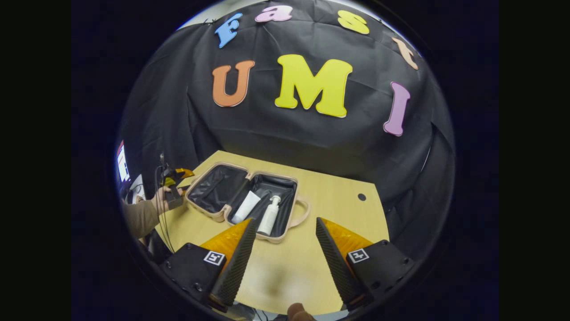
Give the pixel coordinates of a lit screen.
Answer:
(121, 162)

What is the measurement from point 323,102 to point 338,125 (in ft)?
0.498

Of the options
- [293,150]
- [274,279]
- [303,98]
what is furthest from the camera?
[293,150]

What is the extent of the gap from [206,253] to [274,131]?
0.795 metres

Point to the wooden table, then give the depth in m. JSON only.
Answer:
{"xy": [339, 209], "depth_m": 0.628}

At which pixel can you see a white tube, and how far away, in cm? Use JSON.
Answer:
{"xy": [246, 207], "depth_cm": 55.4}

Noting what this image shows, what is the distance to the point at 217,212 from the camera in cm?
49.7

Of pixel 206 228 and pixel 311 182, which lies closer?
pixel 206 228

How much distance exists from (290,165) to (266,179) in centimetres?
25.3

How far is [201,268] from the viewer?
0.060 m

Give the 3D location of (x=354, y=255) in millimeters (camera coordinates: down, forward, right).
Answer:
(62, 75, 48)

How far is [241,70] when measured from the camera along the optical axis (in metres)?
0.610

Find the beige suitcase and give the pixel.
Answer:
[209,214]

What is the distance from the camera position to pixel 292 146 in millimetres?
822

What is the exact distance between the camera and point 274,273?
14.89 inches

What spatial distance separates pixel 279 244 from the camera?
48.1 centimetres

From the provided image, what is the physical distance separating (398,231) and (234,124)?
5.038 feet

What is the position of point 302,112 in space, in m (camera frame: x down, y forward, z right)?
(-0.356, 0.684, 0.103)

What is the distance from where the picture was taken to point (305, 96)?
24.52 inches

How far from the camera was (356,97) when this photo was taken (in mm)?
542

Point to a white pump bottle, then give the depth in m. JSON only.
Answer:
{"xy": [270, 216], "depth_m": 0.524}

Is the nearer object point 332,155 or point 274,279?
point 274,279
